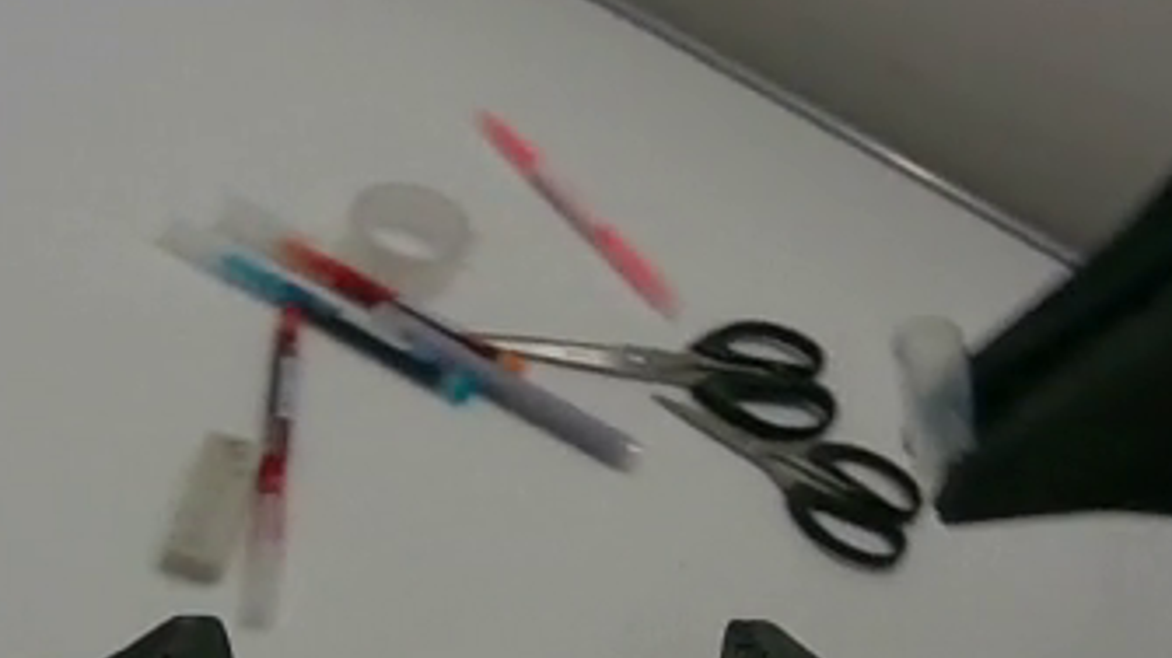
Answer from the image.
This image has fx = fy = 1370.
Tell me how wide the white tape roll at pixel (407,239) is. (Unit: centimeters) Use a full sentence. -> The white tape roll at pixel (407,239) has a width of 5.0 cm.
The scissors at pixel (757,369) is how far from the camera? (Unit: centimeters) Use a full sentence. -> Relative to the camera, the scissors at pixel (757,369) sits at a depth of 57.7 cm.
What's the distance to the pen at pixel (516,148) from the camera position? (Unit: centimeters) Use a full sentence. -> The pen at pixel (516,148) has a depth from the camera of 63.8 cm.
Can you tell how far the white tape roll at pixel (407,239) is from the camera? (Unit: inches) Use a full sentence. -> Relative to the camera, the white tape roll at pixel (407,239) sits at a depth of 22.8 in.
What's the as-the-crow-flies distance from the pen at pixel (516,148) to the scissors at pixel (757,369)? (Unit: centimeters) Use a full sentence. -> The pen at pixel (516,148) and the scissors at pixel (757,369) sit about 16.1 cm from each other.
